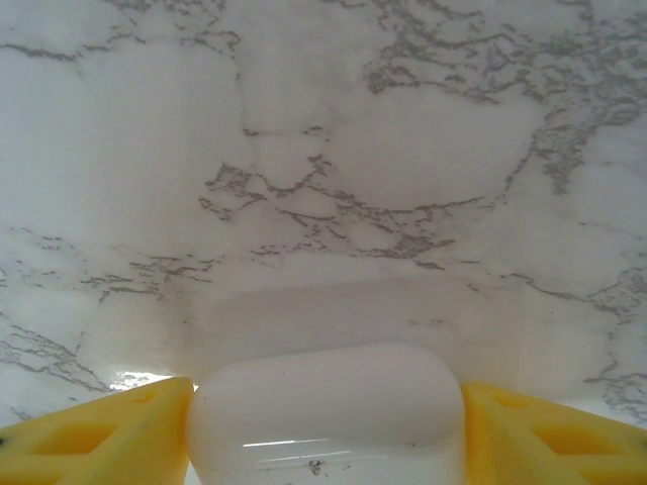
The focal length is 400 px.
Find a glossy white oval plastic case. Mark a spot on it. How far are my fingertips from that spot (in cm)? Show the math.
Where the fingertips would meet: at (329, 392), depth ≈ 9.4 cm
Glossy white oval plastic case: at (369, 413), depth ≈ 7.8 cm
Forward = object depth - fingertip depth = 7.8 - 9.4 = -1.6 cm
Right of the fingertips ≈ 0.8 cm
Down from the fingertips ≈ -0.2 cm
Straight-line distance = sqrt(forward^2 + right^2 + down^2) = sqrt((-1.6)^2 + 0.8^2 + (-0.2)^2) = 1.8 cm
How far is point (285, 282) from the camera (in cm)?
8.5
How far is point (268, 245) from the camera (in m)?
0.083
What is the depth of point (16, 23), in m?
0.073
